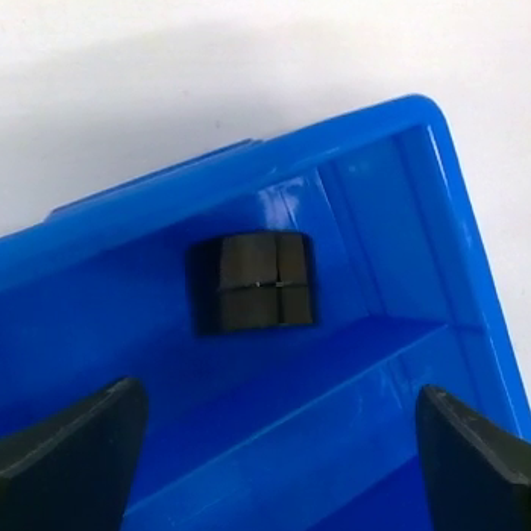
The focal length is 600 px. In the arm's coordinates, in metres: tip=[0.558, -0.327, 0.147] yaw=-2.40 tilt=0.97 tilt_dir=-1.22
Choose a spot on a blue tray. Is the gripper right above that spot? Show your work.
Blue tray: pixel (278, 505)
Spot straight below the gripper: (156, 363)
Gap right in the picture ≈ 0.060 m
Gap up in the picture ≈ -0.070 m
Picture right, in the arm's axes = (cos(yaw), sin(yaw)) = (cos(-2.40), sin(-2.40)) = (-0.737, -0.675)
Picture up, in the arm's axes = (-sin(yaw), cos(yaw)) = (0.675, -0.737)
Move = gap right × picture right + gap up × picture up = 0.060 × (-0.737, -0.675) + (-0.070) × (0.675, -0.737) = (-0.091, 0.011) m
New position = tip + move = (0.558, -0.327) + (-0.091, 0.011) = (0.467, -0.316) m
Length of the move = √((-0.091)² + 0.011²) = 0.092 m
Lined up (within 0.02 m)? 0.092 ≥ 0.02, so no
